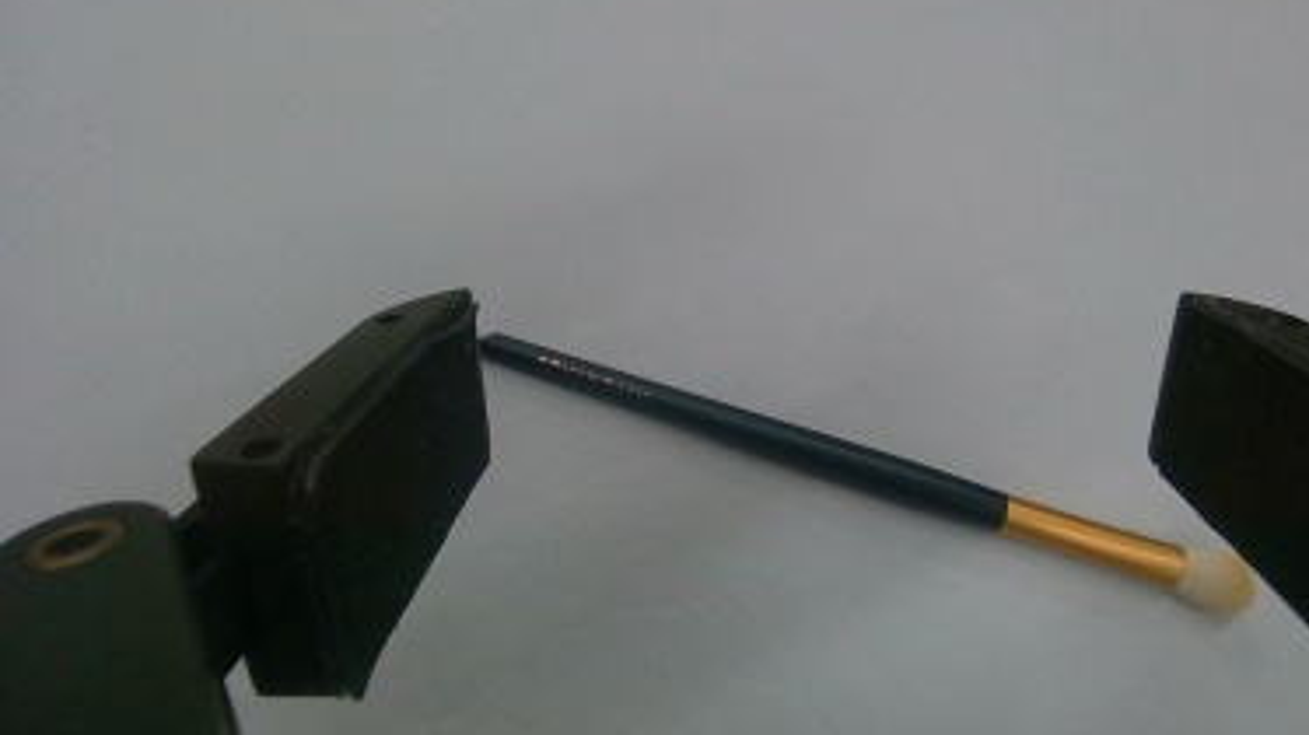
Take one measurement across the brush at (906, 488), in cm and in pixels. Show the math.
True span ≈ 15.0 cm
Opposite edges: (512, 370), (1250, 591)
Span in pixels = √((1250 - 512)² + (591 - 370)²) = 770 px
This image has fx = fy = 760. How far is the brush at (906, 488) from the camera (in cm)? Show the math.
Depth = focal length · true span / span in pixels = 760 · 15.0 / 770 = 14.8 cm
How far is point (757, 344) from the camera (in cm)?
16.3
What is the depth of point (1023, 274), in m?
0.180
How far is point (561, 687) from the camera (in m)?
0.127
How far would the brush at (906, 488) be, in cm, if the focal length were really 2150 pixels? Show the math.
Depth = focal length · true span / span in pixels = 2150 · 15.0 / 770 = 41.9 cm
